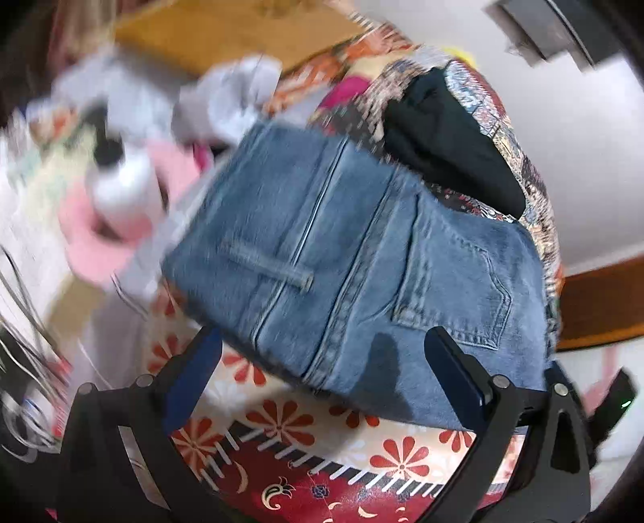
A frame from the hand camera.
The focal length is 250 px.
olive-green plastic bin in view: False.
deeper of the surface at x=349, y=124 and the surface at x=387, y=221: The surface at x=349, y=124.
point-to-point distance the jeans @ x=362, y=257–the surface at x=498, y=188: 29.5 cm.
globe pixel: Not in this picture.
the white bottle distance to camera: 14.3 cm.
